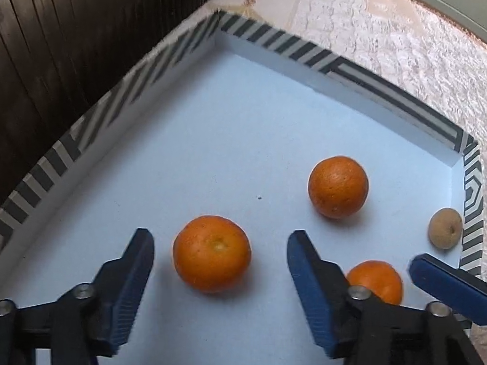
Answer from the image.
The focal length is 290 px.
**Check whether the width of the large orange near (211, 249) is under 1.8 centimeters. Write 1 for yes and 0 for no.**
0

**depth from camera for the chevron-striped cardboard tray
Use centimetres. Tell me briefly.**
18.3 centimeters or so.

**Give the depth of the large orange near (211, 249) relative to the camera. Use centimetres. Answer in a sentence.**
It's 11.3 centimeters away.

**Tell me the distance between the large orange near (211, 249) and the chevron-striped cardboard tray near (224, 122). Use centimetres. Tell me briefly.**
Around 9.4 centimeters, point to point.

